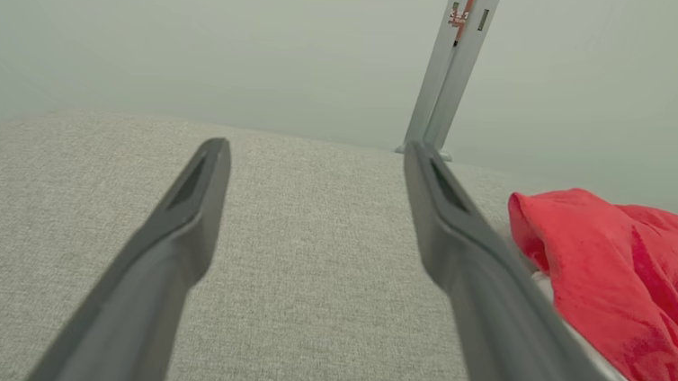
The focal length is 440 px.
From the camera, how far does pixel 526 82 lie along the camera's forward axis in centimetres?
76.3

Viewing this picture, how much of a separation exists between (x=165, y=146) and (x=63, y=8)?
1.465 feet

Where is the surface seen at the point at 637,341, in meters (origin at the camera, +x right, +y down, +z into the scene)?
(0.153, 0.077, 0.245)

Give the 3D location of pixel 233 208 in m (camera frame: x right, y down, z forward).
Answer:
(-0.081, 0.013, 0.336)

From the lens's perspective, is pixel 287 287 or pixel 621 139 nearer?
pixel 287 287

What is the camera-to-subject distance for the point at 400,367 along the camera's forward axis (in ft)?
0.852

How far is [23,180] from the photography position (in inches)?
12.64

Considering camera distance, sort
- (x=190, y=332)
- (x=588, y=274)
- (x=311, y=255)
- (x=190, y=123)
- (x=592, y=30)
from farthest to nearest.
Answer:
(x=592, y=30) → (x=190, y=123) → (x=311, y=255) → (x=588, y=274) → (x=190, y=332)

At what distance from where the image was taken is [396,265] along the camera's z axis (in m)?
0.323

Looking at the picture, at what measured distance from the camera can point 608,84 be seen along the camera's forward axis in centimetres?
77.3

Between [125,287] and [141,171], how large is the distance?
0.317 m

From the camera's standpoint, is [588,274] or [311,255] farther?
[311,255]

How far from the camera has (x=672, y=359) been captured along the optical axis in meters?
0.242

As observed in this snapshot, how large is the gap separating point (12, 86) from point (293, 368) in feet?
2.517

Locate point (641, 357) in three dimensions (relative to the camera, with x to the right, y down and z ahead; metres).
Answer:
(0.154, 0.084, 0.244)

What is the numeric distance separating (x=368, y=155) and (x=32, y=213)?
31.1 cm

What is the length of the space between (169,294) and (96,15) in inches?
29.31

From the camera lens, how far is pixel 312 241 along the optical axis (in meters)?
0.324

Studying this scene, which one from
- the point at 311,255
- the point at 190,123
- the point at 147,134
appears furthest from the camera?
the point at 190,123

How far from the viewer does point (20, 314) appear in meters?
0.230

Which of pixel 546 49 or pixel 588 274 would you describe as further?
pixel 546 49

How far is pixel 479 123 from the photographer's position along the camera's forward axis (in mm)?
803
